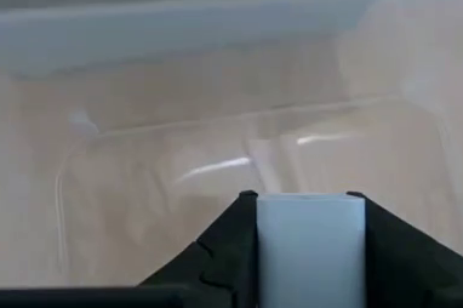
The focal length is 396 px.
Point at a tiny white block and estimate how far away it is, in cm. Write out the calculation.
Position in the image: (310, 267)
Edges: (259, 276), (364, 275)
Size in the image = sqrt((364 - 259)^2 + (276 - 275)^2) = 105 px
Actual size ≈ 2.2 cm
Distance = focal length * actual size / size in the image = 396 * 2.2 / 105 = 8.3 cm
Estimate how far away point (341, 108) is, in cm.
18.4
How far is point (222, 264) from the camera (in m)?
0.067
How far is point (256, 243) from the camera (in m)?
0.085
